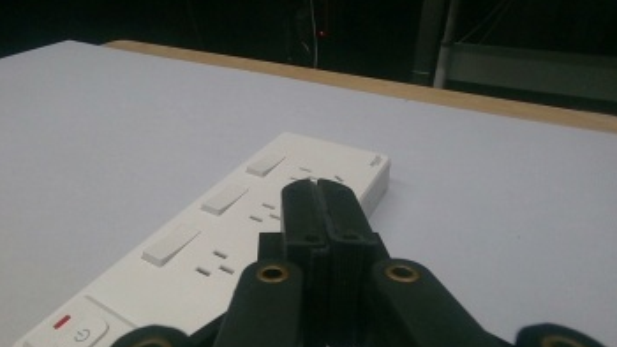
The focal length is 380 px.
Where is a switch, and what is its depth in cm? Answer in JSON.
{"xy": [159, 252], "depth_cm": 18.9}
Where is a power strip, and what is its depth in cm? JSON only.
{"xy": [168, 286], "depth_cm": 17.6}
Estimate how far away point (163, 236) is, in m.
0.205
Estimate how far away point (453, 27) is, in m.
1.712
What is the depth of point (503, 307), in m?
0.189
